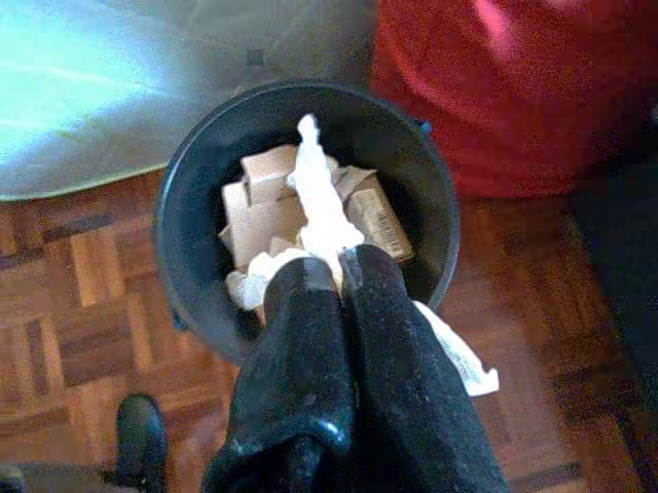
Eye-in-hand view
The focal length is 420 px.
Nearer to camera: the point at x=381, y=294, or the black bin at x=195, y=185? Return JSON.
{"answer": "point at x=381, y=294"}
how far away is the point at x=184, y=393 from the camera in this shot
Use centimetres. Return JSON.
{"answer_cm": 65.6}
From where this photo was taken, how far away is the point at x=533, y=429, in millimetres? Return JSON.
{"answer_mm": 646}
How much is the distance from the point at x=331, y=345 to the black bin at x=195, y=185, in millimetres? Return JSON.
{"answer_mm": 440}
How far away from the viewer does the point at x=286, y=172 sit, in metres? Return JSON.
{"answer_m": 0.521}
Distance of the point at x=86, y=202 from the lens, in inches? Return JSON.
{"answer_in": 28.9}
